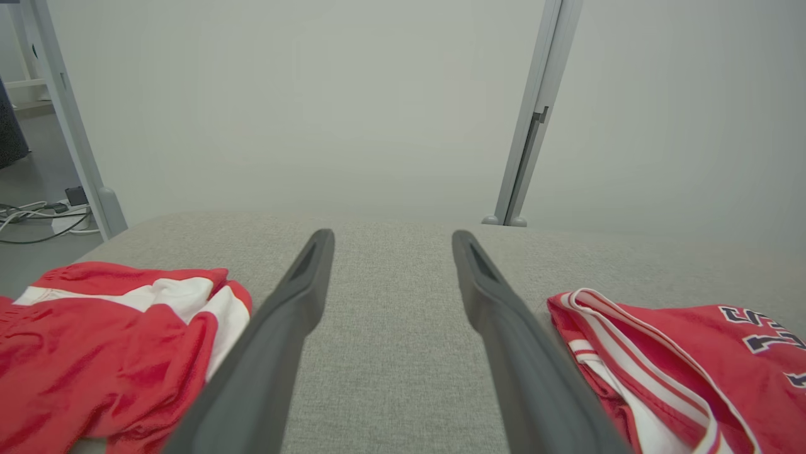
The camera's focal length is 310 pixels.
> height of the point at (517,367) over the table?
Around 145 mm
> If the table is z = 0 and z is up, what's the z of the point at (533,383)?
Around 145 mm
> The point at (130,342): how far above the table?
Around 25 mm
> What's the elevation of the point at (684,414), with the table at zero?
Around 23 mm
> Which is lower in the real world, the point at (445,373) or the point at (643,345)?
The point at (445,373)
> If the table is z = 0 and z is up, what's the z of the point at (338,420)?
Around 0 mm
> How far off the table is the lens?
Around 198 mm
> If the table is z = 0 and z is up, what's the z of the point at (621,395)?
Around 16 mm
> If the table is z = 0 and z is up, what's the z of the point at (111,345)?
Around 25 mm
